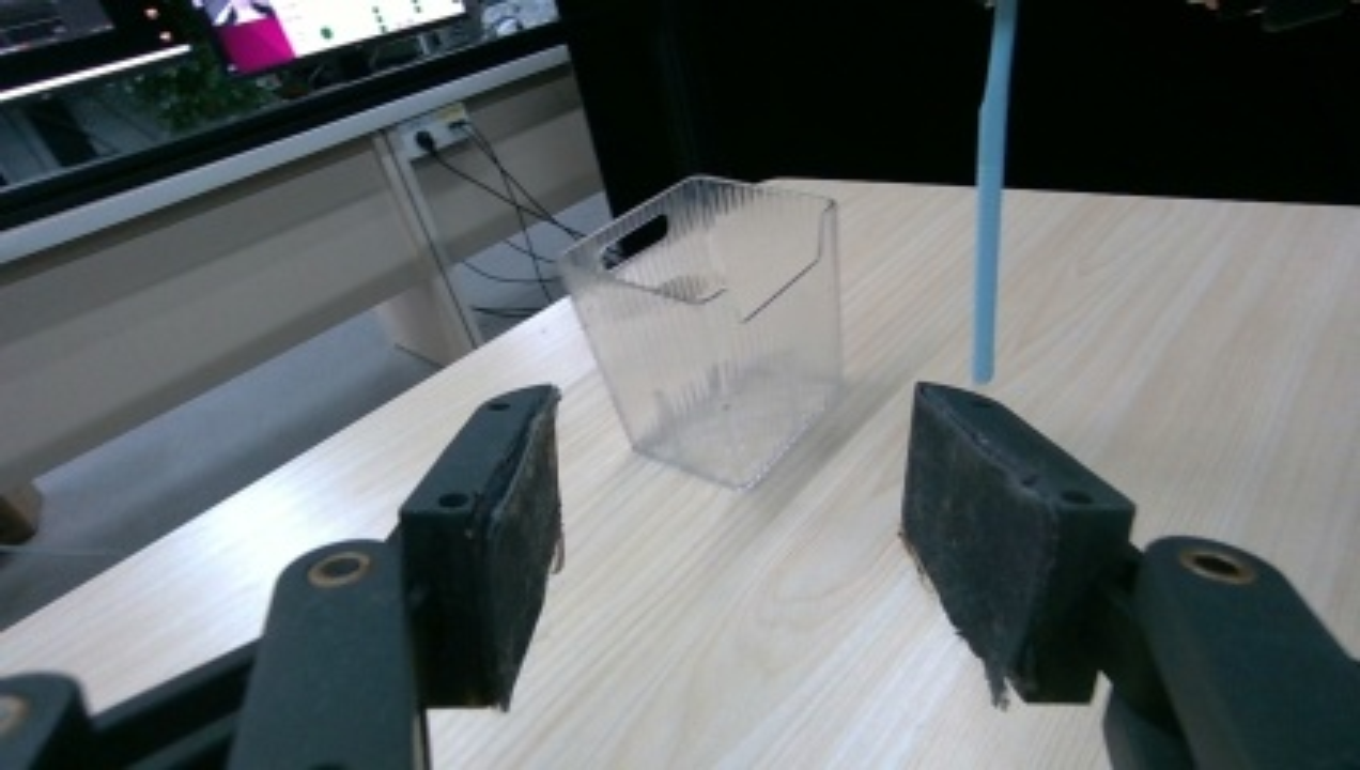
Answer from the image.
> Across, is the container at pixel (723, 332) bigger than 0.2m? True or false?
False.
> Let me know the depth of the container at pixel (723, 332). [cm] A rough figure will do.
Roughly 28cm.
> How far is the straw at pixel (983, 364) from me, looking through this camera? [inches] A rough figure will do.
Roughly 11in.
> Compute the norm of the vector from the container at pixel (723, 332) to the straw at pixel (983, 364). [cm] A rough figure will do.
Roughly 10cm.
